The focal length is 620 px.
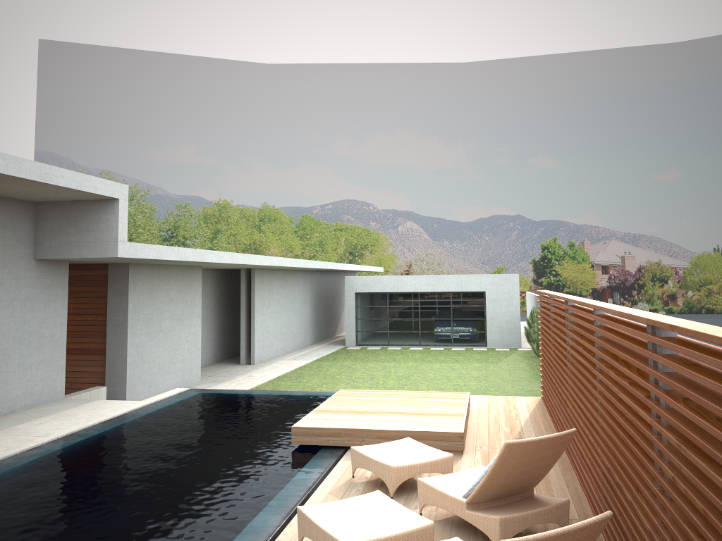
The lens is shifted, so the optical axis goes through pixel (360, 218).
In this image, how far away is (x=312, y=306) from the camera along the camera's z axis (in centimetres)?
2579

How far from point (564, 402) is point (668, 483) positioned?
167 inches

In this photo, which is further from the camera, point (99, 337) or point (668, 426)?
point (99, 337)

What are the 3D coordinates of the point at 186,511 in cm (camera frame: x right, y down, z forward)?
(-150, 252, 534)

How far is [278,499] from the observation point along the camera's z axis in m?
5.59

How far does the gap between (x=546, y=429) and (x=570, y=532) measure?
18.2 ft

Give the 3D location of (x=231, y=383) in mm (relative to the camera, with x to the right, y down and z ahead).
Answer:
(-3250, 4156, 15651)

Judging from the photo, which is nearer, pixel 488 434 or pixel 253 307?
pixel 488 434

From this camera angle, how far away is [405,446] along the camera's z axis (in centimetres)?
628

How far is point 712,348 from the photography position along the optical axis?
2.57 meters

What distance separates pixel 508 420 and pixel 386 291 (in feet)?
53.0

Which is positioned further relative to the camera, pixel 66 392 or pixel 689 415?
pixel 66 392

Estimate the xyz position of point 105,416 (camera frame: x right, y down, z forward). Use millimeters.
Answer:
(-3748, 2913, 9138)

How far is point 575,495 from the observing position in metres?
5.59

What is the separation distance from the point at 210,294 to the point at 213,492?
46.9ft

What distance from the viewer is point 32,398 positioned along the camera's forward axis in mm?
9872

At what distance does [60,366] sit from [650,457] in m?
9.85

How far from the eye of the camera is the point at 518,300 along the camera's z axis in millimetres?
23620

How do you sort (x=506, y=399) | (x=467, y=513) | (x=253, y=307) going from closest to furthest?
(x=467, y=513)
(x=506, y=399)
(x=253, y=307)

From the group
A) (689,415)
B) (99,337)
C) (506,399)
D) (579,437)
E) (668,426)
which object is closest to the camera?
(689,415)

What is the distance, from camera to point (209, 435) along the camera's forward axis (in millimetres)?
7950

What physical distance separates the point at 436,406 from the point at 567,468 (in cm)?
226

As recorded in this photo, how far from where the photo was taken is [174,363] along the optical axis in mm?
14355
